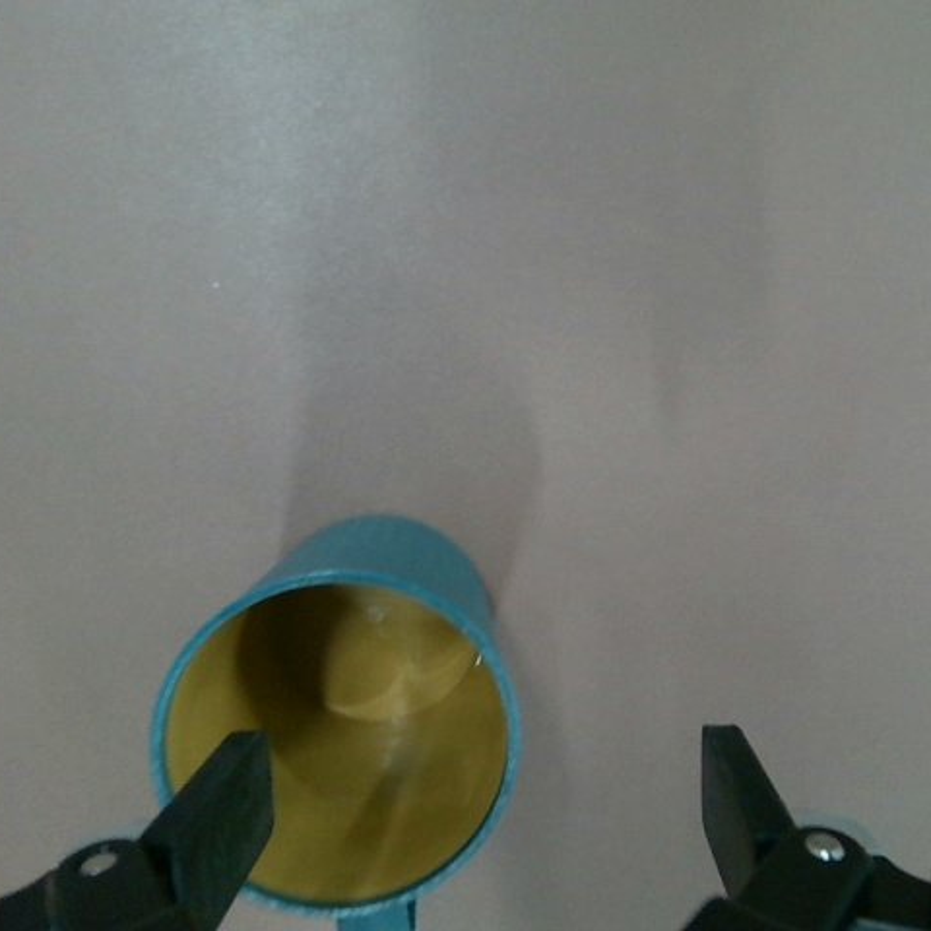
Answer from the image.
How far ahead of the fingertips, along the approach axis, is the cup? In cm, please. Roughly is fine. 9
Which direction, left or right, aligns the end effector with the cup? left
